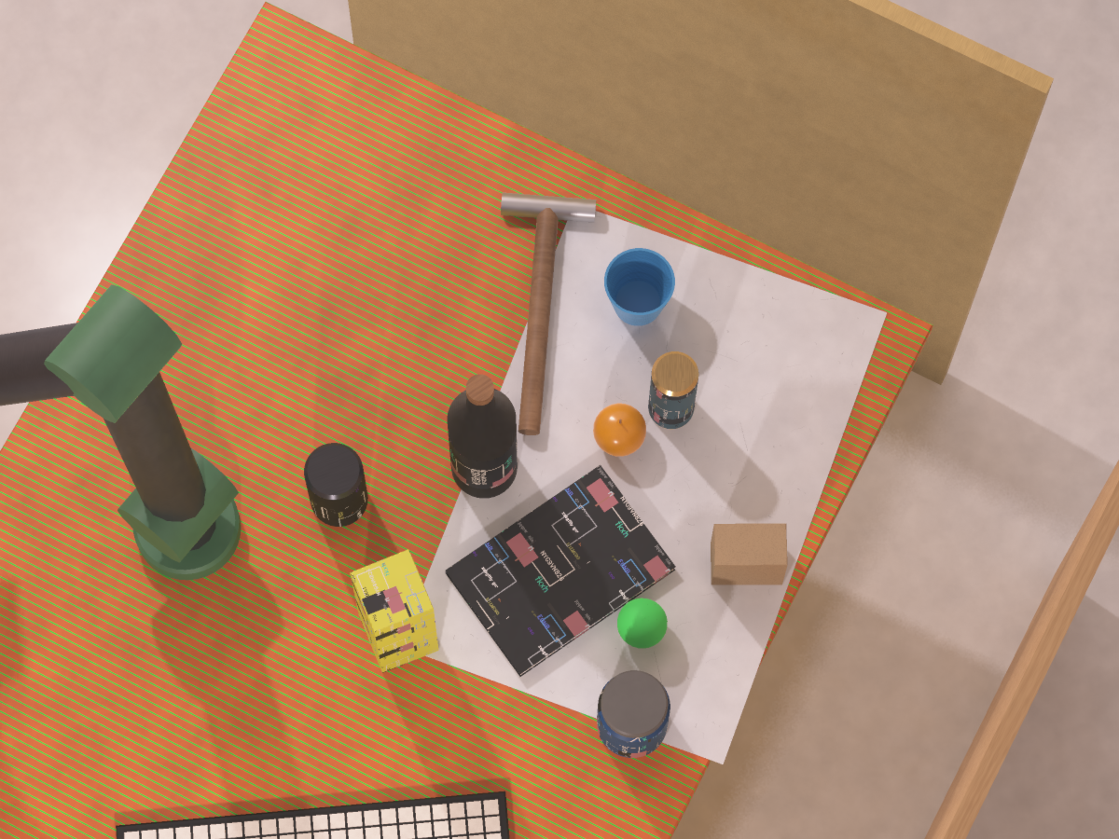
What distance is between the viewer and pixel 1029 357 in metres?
4.83

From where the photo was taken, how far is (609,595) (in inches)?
155.96

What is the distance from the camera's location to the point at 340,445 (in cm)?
390.3

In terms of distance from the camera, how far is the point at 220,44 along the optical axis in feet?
16.29

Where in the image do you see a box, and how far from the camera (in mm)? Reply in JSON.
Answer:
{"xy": [748, 554], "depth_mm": 3900}

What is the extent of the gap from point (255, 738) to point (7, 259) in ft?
3.89

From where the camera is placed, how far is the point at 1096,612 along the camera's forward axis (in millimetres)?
4730

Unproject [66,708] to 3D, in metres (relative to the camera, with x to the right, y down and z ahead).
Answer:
(-0.554, 0.325, 3.936)

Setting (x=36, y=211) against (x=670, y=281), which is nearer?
(x=670, y=281)

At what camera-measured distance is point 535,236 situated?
4086 millimetres

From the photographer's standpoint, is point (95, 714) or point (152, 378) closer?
point (152, 378)

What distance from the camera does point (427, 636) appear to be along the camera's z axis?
3.87m

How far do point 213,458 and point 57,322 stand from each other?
2.922 feet

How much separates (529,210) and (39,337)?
2.685 feet

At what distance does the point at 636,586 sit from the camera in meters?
3.96

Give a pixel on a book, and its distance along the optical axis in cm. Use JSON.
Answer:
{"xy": [559, 570], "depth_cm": 396.9}

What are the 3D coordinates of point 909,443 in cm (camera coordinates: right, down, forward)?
(48.0, 3.3, 479.8)

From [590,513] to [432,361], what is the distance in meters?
0.26

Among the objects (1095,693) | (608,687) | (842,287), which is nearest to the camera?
(608,687)
